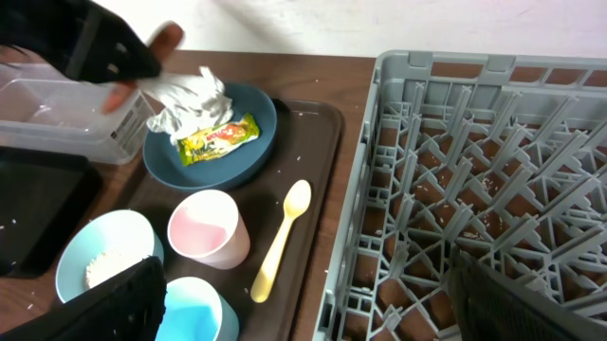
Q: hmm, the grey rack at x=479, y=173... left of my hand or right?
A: Right
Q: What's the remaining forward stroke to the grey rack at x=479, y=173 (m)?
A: 0.281 m
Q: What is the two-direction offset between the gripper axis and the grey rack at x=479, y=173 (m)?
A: Right 0.225 m, then down 0.096 m
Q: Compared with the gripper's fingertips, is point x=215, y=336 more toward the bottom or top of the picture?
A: Bottom
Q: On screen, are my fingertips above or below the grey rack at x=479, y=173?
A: Below
